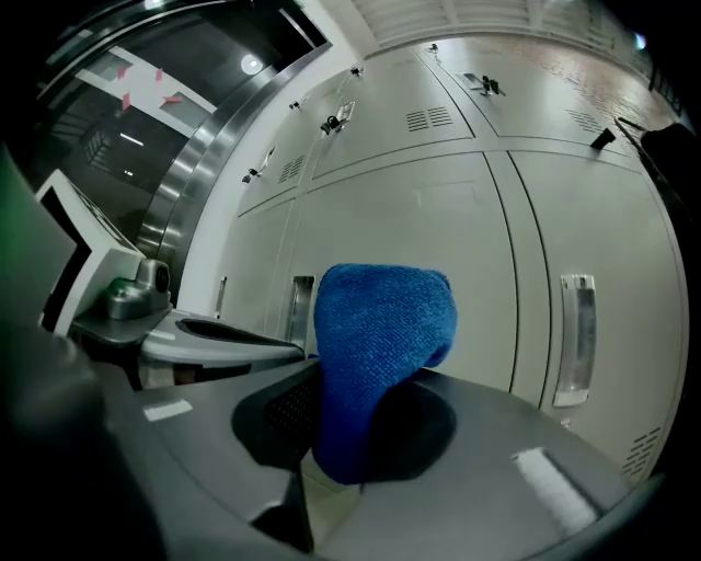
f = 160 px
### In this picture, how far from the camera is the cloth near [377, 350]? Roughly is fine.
66 mm.

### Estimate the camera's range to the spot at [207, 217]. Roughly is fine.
379 mm.

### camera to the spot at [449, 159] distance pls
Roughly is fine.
152 mm.

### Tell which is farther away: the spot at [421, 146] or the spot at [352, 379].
The spot at [421, 146].

